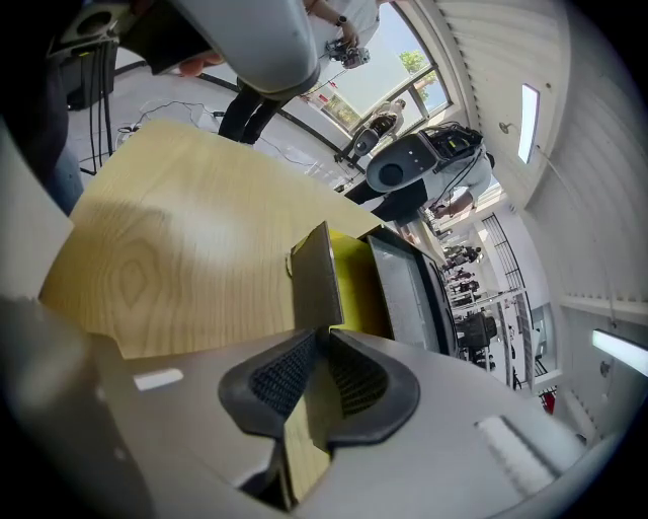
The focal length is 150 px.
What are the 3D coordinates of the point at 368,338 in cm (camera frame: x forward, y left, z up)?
(9.5, -3.0, -5.6)

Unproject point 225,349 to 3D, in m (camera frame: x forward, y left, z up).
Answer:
(0.066, 0.053, -0.050)

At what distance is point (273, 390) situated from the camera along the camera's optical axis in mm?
61

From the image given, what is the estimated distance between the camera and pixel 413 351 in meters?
0.070

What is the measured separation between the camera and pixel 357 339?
93 mm

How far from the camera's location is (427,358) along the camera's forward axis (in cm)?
6.1

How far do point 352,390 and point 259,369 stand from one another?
0.196ft

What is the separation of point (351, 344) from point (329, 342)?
2.4 cm

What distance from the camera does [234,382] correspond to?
43 mm

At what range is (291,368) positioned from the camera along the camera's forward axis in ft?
0.249

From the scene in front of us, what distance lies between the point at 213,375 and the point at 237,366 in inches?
0.45

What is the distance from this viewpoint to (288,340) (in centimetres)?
8.7

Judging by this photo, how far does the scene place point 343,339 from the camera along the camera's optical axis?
0.094 m

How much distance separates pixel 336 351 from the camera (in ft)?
0.315

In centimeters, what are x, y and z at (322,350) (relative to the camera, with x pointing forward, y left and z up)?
(10.6, 0.1, -7.2)

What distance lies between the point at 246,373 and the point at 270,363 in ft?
0.045

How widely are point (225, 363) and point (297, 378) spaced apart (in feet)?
0.162

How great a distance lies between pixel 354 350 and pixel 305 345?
33 mm
